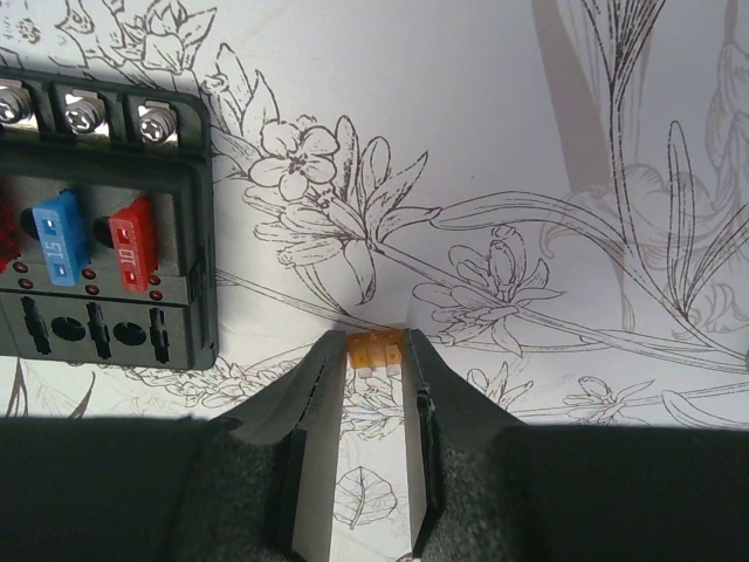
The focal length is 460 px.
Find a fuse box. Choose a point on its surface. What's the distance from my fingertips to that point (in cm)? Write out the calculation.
Where the fingertips would meet: at (360, 339), depth ≈ 14.9 cm
Fuse box: at (134, 155), depth ≈ 10.3 cm
Ahead = object depth − fingertip depth = 10.3 − 14.9 = -4.6 cm
Right of the fingertips ≈ -5.0 cm
Down from the fingertips ≈ -4.7 cm
Total distance = √(ahead² + right² + down²) = √((-4.6)² + (-5.0)² + (-4.7)²) = 8.3 cm
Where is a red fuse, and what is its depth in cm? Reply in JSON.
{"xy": [131, 225], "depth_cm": 9.2}
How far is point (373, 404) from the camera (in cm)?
17.0
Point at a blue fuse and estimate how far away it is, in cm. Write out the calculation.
Pixel: (61, 227)
Edge pixels: (52, 197), (75, 283)
Apparent size = √((75 − 52)² + (283 − 197)²) = 89 px
True size ≈ 1.9 cm
Distance from the camera = focal length × true size / apparent size = 460 × 1.9 / 89 = 9.8 cm
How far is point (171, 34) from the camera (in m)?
0.099
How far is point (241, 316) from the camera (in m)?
0.144
